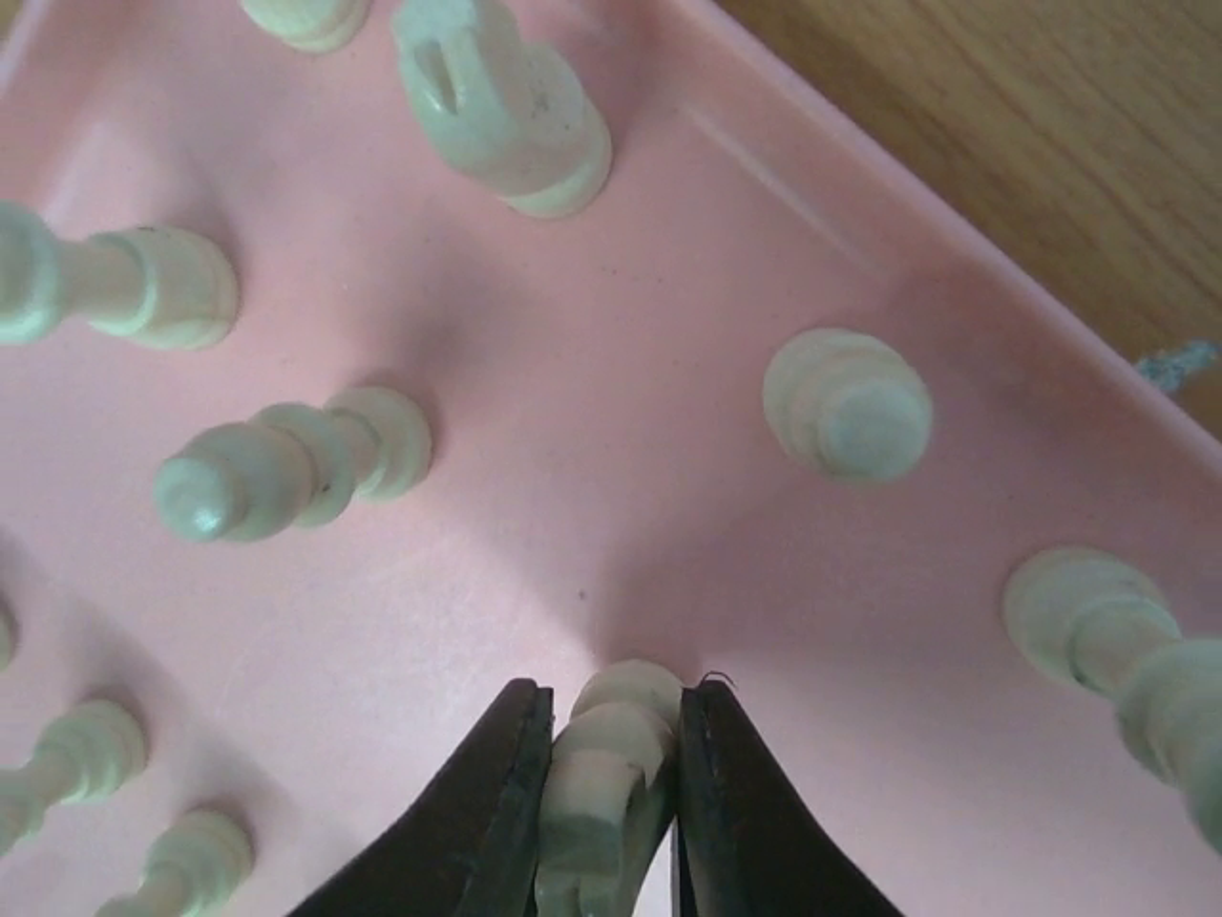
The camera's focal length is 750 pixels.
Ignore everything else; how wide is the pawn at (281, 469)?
~14 mm.
